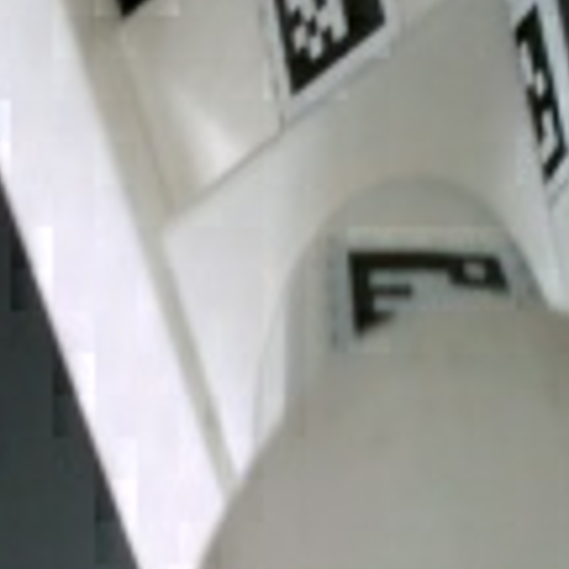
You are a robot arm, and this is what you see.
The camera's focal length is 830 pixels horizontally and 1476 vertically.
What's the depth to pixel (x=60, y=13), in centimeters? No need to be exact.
15 centimeters

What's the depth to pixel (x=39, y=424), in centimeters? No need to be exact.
20 centimeters

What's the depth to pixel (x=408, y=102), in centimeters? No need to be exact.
12 centimeters

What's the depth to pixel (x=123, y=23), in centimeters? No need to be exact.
18 centimeters

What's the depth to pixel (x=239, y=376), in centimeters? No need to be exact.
13 centimeters

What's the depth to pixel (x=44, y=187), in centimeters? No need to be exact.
16 centimeters

